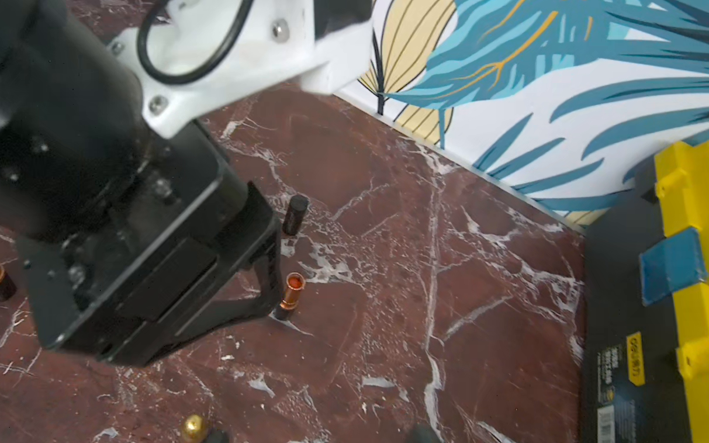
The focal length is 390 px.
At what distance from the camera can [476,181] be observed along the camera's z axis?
60.1cm

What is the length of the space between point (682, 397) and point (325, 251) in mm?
328

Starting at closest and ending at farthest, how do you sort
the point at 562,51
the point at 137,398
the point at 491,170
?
the point at 137,398
the point at 562,51
the point at 491,170

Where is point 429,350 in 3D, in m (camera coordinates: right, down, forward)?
(0.078, 0.128, 0.428)

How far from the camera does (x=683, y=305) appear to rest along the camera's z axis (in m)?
0.374

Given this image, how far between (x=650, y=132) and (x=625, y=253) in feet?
0.512

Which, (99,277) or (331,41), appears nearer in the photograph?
(99,277)

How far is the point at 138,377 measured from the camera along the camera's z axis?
31.9 centimetres

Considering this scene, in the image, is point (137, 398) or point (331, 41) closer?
point (331, 41)

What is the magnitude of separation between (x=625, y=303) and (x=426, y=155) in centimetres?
29.2

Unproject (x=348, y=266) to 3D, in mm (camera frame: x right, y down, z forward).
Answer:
(-9, 47, 450)

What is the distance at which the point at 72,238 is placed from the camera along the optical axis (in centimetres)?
10.8

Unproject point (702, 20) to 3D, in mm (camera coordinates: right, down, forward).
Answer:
(358, -195, 447)

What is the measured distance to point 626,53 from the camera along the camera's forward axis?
1.600ft

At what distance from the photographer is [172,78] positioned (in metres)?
0.106

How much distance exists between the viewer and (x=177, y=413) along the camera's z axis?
12.45 inches

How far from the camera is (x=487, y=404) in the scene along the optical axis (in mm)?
417

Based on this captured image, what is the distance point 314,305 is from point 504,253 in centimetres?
27.5

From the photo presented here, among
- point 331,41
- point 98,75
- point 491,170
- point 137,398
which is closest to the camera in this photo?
point 98,75

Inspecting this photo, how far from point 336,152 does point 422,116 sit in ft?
0.548

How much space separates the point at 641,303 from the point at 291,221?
37.0 centimetres

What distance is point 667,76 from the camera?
0.490 meters

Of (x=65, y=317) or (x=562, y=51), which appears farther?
(x=562, y=51)
